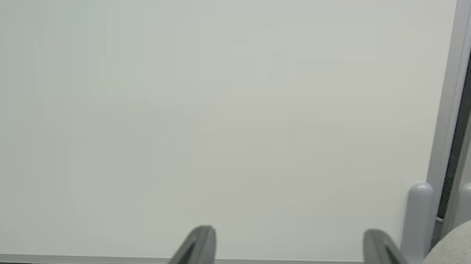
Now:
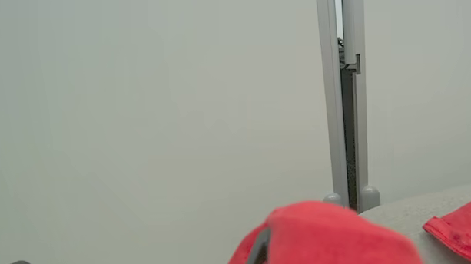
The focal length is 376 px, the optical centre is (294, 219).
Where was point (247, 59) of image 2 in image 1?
out of view
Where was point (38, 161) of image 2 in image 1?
[85, 77]
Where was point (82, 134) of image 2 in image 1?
[140, 53]
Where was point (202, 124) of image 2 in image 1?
[284, 65]
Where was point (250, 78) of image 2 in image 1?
[357, 15]
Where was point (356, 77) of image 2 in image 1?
out of view
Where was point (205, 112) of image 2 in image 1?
[291, 50]
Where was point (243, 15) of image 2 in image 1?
out of view
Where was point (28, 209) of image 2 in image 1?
[67, 133]
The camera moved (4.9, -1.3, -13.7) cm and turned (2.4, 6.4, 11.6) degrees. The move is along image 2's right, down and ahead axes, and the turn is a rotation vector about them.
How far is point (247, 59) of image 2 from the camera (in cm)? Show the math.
Same point in image 1: out of view, so can't triangulate
Estimated depth ≈ 63.1 cm
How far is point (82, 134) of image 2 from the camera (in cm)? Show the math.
Same point in image 1: (140, 53)
Lens distortion: small
Corrected for the turn = (140, 53) rotated by (-2.4, -6.4, -11.6) degrees = (61, 102)
Parallax in y = 102 - 134 = -32 px
Pixels from centre = 102 - 219 = -117 px
Depth = (focal length * move down - pixels from centre * move ahead) / parallax = (376 * (-1.3) - (-117) * (-13.7)) / (-32) = (-488.8 - 1602.9) / (-32) = -2091.7 / (-32) = 65.4 cm
